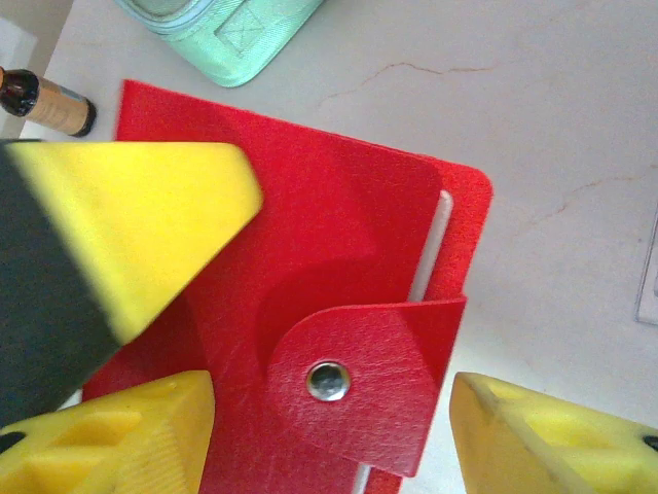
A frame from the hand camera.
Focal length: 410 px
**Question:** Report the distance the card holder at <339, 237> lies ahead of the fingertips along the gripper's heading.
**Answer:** 1.3 centimeters

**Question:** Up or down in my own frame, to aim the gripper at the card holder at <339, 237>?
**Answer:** Up

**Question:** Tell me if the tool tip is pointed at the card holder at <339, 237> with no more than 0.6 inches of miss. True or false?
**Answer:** False

